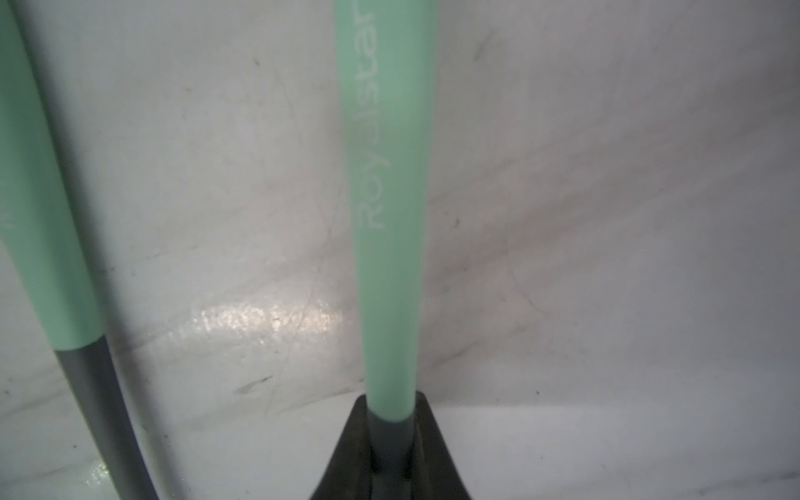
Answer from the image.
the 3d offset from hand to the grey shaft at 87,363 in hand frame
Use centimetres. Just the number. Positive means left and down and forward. [9.7, -1.7, 0.2]
